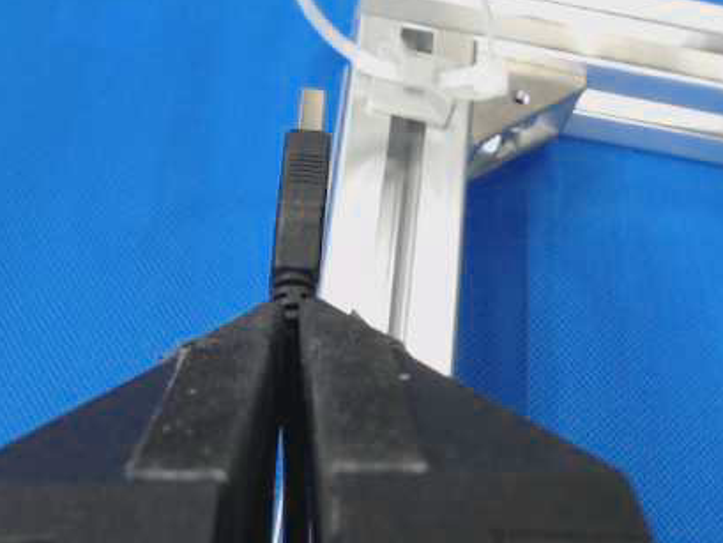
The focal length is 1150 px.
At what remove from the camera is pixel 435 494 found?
0.09m

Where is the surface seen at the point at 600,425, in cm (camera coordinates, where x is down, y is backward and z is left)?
(3.4, -25.3, -5.2)

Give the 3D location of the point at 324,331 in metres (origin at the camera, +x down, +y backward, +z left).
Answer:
(0.007, -0.136, 0.004)

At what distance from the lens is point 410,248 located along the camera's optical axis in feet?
0.79

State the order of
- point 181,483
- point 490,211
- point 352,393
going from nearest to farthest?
point 181,483, point 352,393, point 490,211

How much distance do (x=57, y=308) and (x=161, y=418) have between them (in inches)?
5.97

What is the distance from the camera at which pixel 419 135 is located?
254mm

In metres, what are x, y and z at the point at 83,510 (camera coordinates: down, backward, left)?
(0.018, -0.086, 0.021)

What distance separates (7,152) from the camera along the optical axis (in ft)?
0.89

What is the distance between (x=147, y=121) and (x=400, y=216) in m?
0.07

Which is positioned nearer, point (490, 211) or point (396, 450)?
point (396, 450)

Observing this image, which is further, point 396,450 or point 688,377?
point 688,377

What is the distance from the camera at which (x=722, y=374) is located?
0.871ft

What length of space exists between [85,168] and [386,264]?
81 mm

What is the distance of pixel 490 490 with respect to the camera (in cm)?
9.1

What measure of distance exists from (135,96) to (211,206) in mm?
38

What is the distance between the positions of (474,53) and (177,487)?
0.633 ft

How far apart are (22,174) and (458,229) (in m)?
0.10

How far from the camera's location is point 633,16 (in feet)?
0.92

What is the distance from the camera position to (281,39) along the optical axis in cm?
30.1

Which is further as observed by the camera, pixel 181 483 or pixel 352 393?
pixel 352 393

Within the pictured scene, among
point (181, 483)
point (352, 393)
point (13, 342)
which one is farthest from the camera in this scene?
point (13, 342)

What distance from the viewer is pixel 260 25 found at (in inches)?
11.92
